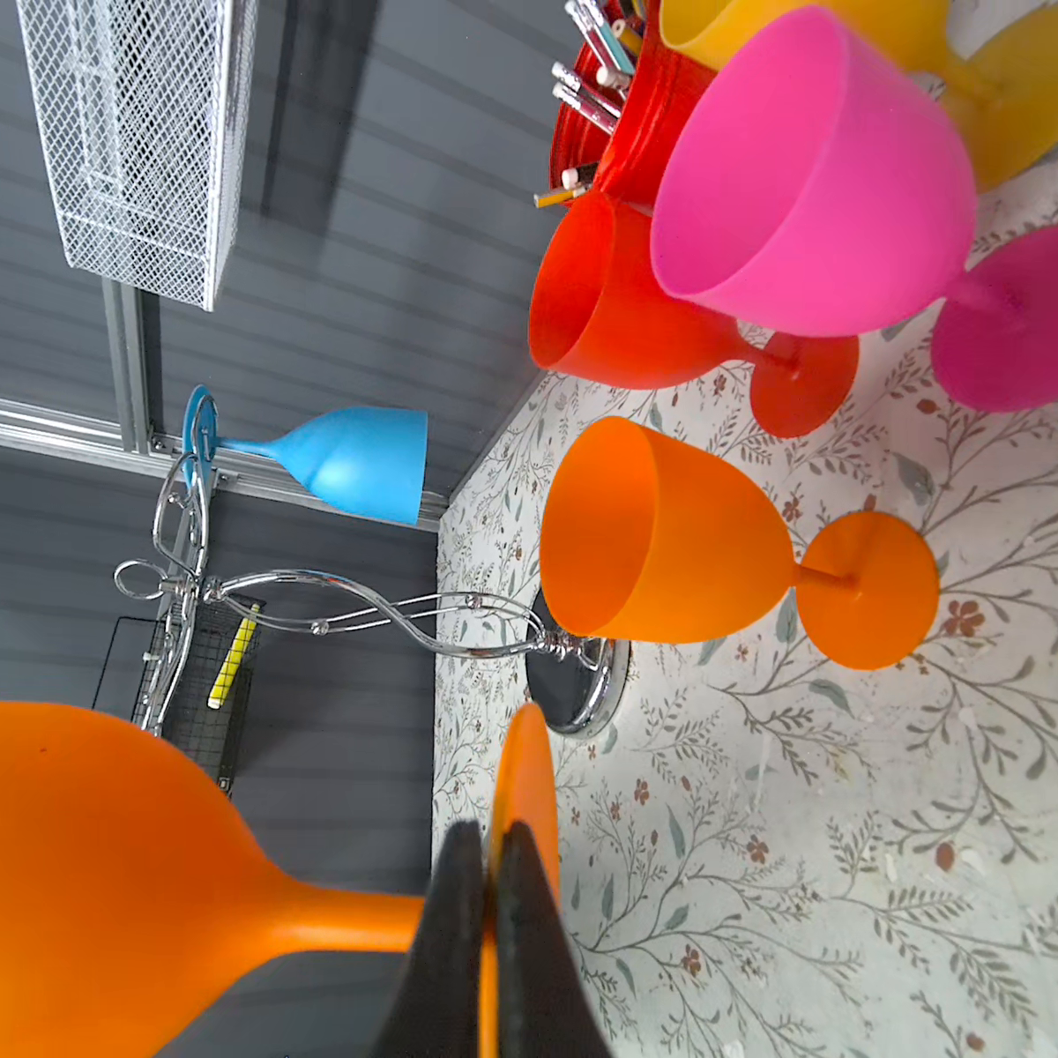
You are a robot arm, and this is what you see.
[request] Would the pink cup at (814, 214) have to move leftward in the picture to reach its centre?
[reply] yes
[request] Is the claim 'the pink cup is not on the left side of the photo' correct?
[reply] yes
